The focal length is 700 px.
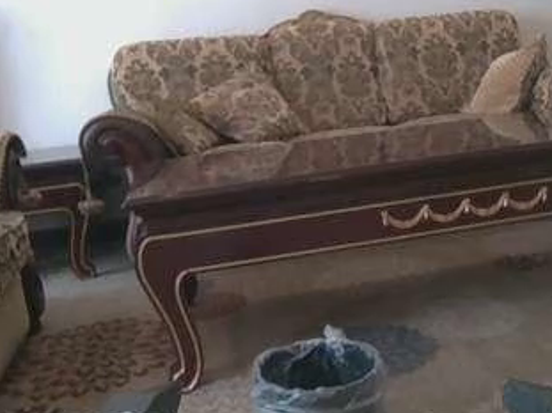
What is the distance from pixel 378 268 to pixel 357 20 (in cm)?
151.0

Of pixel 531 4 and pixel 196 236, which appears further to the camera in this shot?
pixel 531 4

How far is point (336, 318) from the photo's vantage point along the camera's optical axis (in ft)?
6.943

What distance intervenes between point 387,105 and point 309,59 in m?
0.448

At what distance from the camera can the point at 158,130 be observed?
2.857 m

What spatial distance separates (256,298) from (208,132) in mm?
954

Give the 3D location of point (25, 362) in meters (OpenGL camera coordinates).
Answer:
(-0.737, -0.463, -2.079)

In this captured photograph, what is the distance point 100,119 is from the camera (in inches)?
106.70

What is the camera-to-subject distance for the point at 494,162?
174.1 centimetres

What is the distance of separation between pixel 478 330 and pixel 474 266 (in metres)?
0.597

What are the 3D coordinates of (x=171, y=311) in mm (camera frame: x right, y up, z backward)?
(-254, -257, -1713)

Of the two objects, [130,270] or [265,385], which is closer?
[265,385]

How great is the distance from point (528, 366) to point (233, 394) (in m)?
0.717

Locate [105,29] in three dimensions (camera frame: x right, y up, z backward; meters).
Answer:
(-0.845, 0.882, -3.562)

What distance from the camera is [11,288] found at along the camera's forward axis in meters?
2.048

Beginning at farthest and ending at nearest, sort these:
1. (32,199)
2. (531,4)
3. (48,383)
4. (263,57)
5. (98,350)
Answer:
(531,4) → (263,57) → (32,199) → (98,350) → (48,383)

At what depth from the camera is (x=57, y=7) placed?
3512mm

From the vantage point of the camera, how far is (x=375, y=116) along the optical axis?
3460mm

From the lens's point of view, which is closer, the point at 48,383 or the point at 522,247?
the point at 48,383

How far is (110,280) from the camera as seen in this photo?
9.390 ft

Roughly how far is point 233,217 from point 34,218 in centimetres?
207.9

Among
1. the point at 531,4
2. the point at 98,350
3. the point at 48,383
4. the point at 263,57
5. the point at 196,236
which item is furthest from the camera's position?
the point at 531,4

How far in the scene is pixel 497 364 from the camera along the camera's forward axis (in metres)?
1.675
